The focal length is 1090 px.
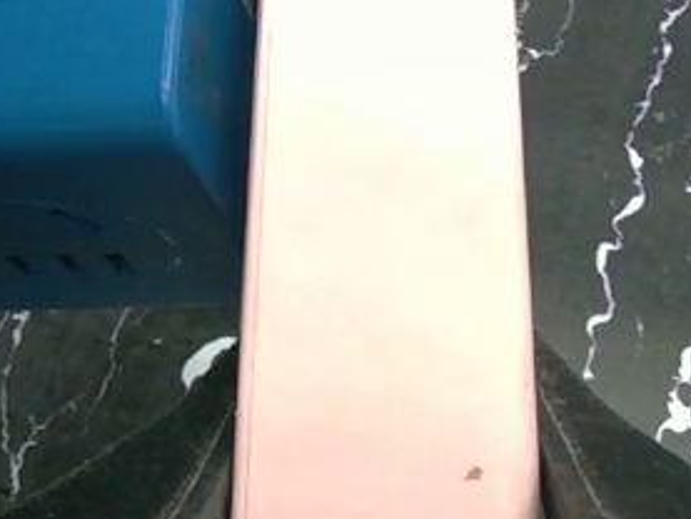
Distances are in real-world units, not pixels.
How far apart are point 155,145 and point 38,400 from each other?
227mm

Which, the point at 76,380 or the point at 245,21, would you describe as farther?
the point at 76,380

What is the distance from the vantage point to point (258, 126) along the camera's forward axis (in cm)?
10.7

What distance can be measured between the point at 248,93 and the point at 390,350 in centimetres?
3.8

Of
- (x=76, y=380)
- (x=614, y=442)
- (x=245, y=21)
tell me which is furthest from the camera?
(x=76, y=380)

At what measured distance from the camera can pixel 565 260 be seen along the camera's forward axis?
0.331 m

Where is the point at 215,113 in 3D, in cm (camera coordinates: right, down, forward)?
(-1.3, -1.5, 11.3)

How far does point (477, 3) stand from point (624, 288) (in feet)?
0.762

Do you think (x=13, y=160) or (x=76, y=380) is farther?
(x=76, y=380)

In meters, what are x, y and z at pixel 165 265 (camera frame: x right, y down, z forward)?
(-0.021, 0.001, 0.132)

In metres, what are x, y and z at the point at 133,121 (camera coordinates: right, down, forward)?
(-0.020, -0.013, 0.103)

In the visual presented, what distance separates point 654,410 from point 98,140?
0.245 m

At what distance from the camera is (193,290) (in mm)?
139

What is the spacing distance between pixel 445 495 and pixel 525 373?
0.043ft

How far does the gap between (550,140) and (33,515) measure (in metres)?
0.283

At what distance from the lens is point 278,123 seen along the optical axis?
10.7cm

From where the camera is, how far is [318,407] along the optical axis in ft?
0.318

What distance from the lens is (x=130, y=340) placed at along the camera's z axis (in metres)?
0.322

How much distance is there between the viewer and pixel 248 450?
96 mm

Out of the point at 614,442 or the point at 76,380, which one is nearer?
the point at 614,442

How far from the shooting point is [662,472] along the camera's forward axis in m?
0.093

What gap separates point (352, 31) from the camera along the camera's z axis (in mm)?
110

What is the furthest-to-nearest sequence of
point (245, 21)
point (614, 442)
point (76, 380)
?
1. point (76, 380)
2. point (245, 21)
3. point (614, 442)
